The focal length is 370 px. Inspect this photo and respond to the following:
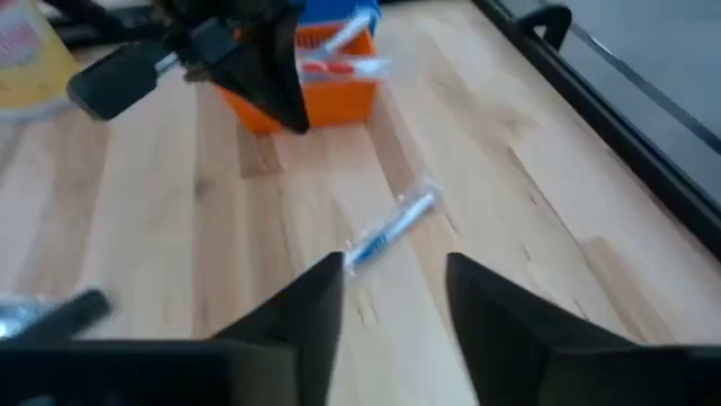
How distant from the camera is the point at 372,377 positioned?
23.8 centimetres

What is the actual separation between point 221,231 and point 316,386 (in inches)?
10.25

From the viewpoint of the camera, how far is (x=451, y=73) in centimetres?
43.3

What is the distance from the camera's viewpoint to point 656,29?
2.076 metres

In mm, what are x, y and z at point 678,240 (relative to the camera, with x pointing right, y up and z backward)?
(257, -29, -294)

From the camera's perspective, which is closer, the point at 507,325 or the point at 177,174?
the point at 507,325

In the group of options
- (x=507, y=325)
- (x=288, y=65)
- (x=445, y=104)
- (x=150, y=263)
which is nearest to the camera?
(x=507, y=325)

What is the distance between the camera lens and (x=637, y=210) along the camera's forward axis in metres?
0.313

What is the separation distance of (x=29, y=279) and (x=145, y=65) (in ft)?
0.769

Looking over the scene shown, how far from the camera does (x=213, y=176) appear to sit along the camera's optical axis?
13.61 inches

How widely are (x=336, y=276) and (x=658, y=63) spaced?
249.5 centimetres

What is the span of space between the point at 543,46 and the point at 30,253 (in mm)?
563

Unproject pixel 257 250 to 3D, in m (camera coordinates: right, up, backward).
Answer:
(-0.084, -0.038, -0.297)

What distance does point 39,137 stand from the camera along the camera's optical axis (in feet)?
1.259

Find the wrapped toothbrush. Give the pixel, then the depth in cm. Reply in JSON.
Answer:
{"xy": [391, 229], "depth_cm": 30.6}

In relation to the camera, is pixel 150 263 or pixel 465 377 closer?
pixel 465 377

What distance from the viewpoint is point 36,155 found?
0.368 meters

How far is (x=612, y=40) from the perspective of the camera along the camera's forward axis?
2.036 meters
